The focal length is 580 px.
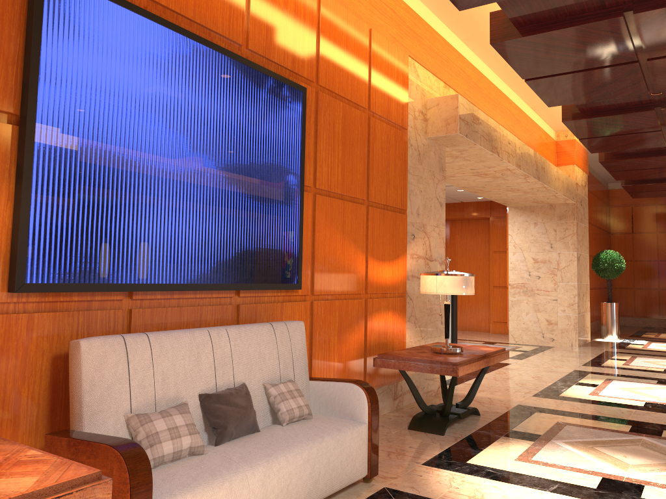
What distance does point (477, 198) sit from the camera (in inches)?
478

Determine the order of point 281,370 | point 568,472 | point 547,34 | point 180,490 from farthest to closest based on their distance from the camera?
point 547,34 → point 568,472 → point 281,370 → point 180,490

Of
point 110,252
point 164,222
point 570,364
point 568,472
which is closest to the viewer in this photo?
point 110,252

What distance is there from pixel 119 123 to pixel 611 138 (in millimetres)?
7444

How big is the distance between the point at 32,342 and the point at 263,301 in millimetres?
1568

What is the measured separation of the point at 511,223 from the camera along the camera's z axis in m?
11.7

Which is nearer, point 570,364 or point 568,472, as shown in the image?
point 568,472

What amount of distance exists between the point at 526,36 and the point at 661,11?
0.99 metres

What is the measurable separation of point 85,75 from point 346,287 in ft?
8.58

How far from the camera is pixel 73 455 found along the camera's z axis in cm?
222

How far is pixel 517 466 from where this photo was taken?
3811 millimetres

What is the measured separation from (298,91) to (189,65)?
1.03 m

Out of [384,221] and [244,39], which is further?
[384,221]

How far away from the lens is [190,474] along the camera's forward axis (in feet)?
7.86

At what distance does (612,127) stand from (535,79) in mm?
2421

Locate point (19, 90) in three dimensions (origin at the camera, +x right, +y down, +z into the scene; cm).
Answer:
(-135, -58, 248)

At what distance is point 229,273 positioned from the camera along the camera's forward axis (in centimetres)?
345

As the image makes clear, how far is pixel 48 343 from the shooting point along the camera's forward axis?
2.55m

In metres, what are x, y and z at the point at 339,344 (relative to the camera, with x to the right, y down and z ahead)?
(0.05, 0.92, 4.53)

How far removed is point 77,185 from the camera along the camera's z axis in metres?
2.64

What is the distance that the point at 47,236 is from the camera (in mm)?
2509

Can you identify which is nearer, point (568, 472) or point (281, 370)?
point (281, 370)

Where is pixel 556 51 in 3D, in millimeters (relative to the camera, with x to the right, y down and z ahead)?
(1999, -1572, 5157)
